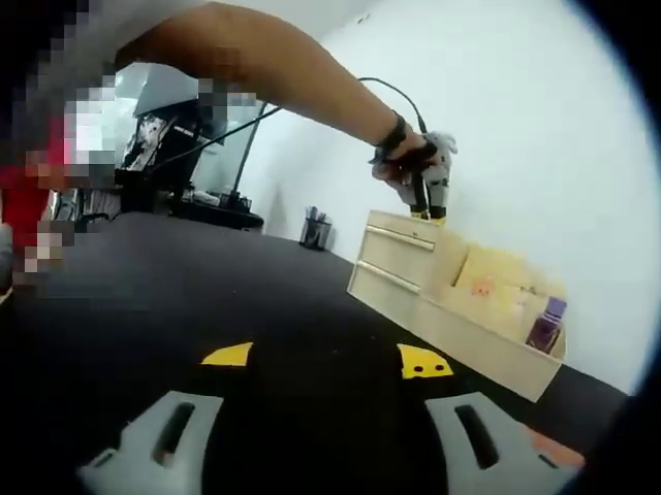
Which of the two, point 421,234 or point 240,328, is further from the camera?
point 421,234

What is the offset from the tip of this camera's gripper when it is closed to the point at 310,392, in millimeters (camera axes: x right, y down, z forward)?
(-23, 43, -3)

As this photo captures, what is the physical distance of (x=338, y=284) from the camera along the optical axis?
1.345ft

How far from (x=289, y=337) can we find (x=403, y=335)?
14.9 cm

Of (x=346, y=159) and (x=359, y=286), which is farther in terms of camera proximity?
(x=346, y=159)

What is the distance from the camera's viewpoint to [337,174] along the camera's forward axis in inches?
32.69

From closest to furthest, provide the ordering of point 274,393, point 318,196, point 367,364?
point 274,393 → point 367,364 → point 318,196

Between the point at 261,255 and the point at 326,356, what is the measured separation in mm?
335

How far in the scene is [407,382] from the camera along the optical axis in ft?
0.25

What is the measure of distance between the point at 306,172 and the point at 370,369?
1002mm

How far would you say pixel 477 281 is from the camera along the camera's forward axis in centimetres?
29.2

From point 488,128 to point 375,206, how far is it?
1.326 feet

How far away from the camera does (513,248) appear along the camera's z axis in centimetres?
31.0

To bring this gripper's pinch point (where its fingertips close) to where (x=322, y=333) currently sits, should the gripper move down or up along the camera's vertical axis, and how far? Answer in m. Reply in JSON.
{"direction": "down", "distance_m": 0.034}

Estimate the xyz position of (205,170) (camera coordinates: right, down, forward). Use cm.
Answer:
(-143.0, -89.5, 216.2)

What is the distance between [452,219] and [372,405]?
0.44 metres

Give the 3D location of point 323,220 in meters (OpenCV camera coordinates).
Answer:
(-0.013, -0.095, 0.770)

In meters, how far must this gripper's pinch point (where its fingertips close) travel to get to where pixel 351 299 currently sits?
0.22

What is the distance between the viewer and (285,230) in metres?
1.12

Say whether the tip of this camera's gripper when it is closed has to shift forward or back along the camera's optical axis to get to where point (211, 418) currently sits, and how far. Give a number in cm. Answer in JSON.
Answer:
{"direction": "back", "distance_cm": 8.3}

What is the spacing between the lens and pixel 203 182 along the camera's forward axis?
219.6 cm

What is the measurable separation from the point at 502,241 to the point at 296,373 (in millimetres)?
428

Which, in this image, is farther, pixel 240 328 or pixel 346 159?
pixel 346 159

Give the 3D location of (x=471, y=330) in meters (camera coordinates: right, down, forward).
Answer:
(0.162, 0.094, 0.196)

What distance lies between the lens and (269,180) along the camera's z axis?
146.9 centimetres

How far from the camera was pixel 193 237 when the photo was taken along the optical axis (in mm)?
424

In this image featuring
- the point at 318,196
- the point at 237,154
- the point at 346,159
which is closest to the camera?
the point at 346,159
